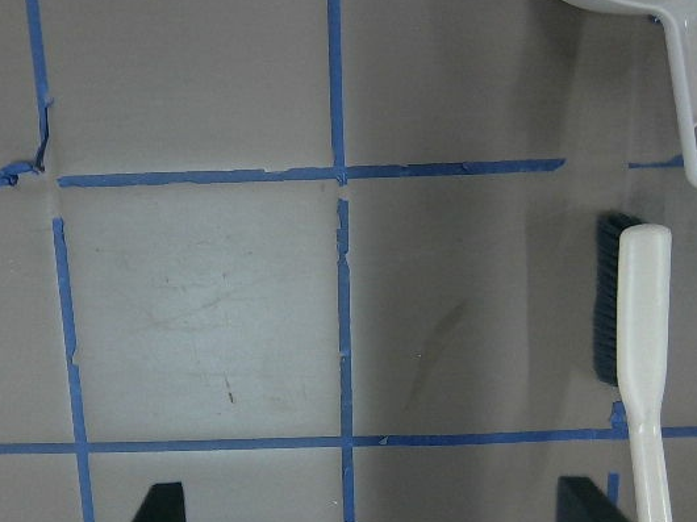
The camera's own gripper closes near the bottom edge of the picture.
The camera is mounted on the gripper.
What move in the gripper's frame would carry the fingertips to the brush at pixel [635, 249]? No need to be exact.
Right: 22 cm, up: 5 cm, forward: 31 cm
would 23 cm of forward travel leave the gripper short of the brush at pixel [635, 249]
Yes
